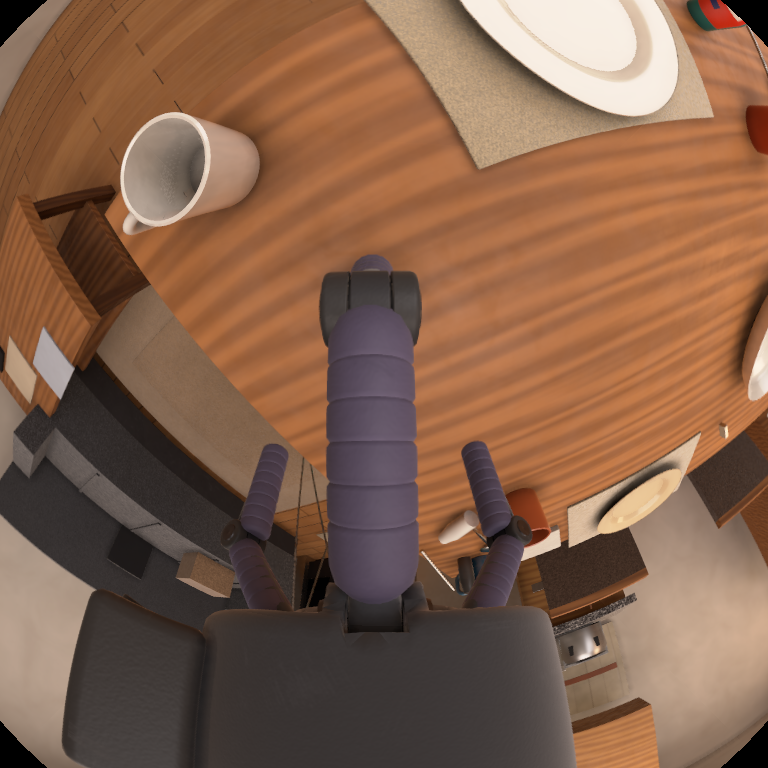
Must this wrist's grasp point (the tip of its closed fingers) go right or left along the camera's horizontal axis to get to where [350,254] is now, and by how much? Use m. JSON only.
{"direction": "left", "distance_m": 0.026}

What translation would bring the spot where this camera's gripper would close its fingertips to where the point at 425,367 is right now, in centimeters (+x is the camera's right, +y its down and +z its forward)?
(4.9, -2.7, 19.8)

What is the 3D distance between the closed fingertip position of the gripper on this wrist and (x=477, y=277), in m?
0.201

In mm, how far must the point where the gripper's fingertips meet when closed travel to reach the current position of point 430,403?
235

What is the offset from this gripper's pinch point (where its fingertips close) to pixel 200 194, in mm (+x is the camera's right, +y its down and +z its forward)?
(-109, -127, 9)

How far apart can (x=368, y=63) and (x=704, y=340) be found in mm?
581

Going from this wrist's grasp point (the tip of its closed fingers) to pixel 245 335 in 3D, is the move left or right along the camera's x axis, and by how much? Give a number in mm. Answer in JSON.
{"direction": "left", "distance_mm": 144}

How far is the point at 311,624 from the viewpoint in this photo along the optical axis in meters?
0.032

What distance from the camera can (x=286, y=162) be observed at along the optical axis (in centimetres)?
20.7

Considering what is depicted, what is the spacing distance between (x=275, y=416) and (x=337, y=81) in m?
0.370

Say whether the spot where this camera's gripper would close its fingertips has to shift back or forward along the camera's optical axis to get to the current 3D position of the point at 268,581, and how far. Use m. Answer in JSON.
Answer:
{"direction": "back", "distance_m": 0.048}

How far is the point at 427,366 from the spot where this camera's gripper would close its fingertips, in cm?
20.6

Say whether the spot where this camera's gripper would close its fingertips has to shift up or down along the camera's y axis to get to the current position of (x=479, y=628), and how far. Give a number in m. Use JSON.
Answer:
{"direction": "down", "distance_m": 0.025}

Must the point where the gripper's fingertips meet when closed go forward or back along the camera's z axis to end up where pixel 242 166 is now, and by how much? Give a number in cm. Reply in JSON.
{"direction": "forward", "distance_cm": 4.1}

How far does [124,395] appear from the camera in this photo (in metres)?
1.210

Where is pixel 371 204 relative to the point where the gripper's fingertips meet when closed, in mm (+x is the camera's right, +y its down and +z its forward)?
(-6, -163, 101)

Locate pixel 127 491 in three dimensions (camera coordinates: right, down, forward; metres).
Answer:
(-1.210, 0.507, 1.034)

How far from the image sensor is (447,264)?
0.265 m

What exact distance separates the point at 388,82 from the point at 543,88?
0.137 m

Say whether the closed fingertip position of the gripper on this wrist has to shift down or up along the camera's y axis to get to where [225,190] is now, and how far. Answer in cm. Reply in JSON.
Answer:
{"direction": "up", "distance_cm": 14.8}
